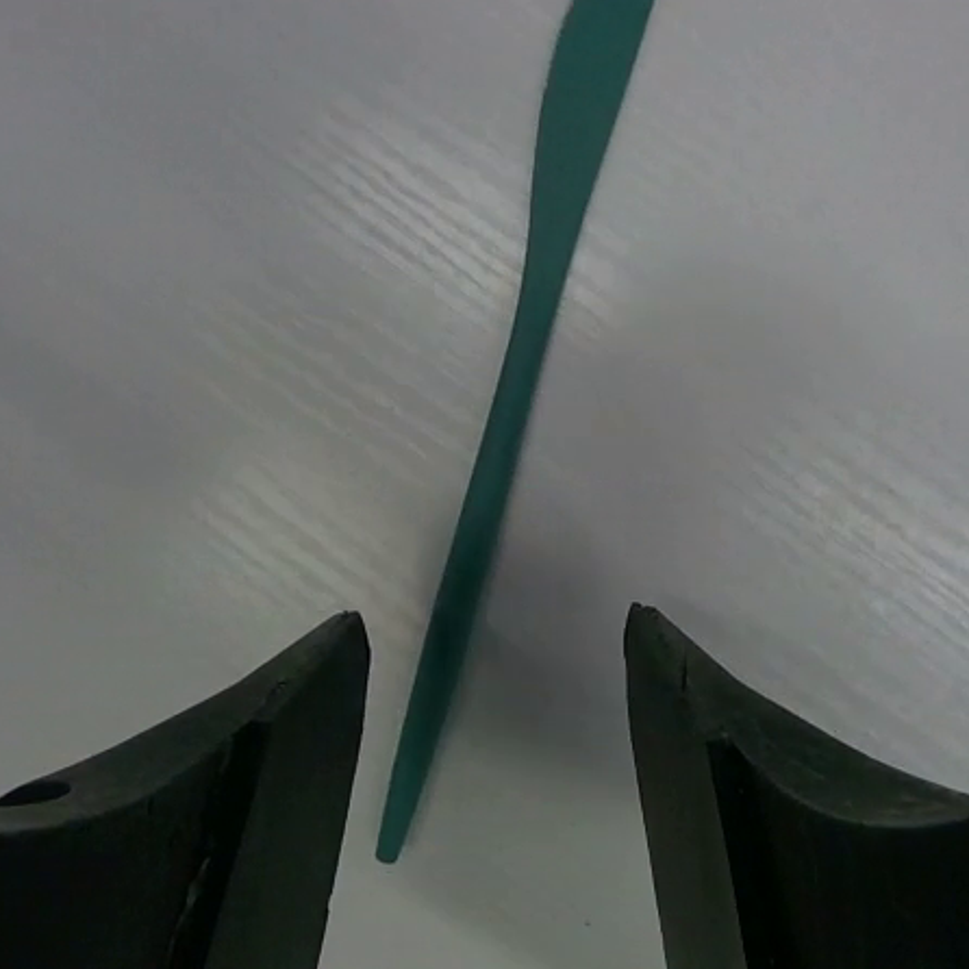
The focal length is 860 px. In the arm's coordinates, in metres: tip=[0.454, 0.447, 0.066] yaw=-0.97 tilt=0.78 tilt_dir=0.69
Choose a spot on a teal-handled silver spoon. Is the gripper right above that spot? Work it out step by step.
Teal-handled silver spoon: pixel (605, 22)
Spot straight below the gripper: (512, 594)
Offset right in the image ≈ 0.019 m
Offset up in the image ≈ 0.107 m
Image right, in the arm's axes = (cos(yaw), sin(yaw)) = (cos(-0.97), sin(-0.97)) = (0.565, -0.825)
Image up, in the arm's axes = (-sin(yaw), cos(yaw)) = (0.825, 0.565)
Move = offset right × image right + offset up × image up = 0.019 × (0.565, -0.825) + 0.107 × (0.825, 0.565) = (0.099, 0.045) m
Goal = tip + move = (0.454, 0.447) + (0.099, 0.045) = (0.553, 0.492) m
Distance to move = √(0.099² + 0.045²) = 0.109 m
Lined up (within 0.02 m)? 0.109 ≥ 0.02, so no
